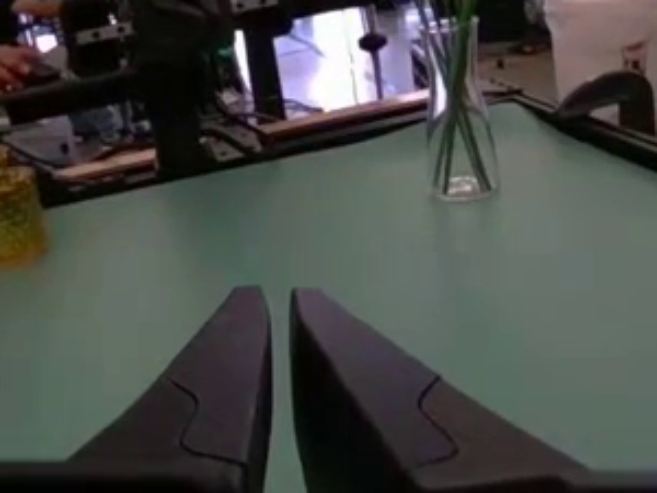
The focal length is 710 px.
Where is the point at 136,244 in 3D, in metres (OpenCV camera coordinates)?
(-0.168, -0.001, 0.607)

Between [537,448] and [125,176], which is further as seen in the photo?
[125,176]

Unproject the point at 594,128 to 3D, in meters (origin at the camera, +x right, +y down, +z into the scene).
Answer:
(0.235, -0.108, 0.679)

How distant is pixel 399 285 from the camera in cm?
49.0

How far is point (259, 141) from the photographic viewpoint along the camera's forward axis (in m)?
0.77

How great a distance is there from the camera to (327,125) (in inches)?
32.07

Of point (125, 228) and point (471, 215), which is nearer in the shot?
point (471, 215)

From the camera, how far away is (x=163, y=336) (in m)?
0.47

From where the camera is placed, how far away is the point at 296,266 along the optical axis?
535 millimetres

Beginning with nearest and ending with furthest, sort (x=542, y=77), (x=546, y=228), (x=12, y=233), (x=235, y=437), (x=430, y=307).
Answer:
(x=235, y=437), (x=430, y=307), (x=546, y=228), (x=12, y=233), (x=542, y=77)

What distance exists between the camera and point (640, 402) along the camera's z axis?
0.36 metres

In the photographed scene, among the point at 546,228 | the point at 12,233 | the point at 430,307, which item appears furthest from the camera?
the point at 12,233

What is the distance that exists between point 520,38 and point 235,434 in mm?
5228

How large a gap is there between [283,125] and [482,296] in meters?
0.42

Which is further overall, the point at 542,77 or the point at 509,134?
the point at 542,77

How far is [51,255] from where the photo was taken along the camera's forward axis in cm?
61.1

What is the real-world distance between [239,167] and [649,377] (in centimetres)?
46.9

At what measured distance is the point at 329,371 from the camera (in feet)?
0.28

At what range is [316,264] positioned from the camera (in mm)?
531

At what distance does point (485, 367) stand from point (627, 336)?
3.06 inches

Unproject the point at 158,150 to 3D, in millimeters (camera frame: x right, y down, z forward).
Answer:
(-180, -101, 728)

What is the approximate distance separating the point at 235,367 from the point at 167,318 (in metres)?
0.42

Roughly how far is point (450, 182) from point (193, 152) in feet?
0.89
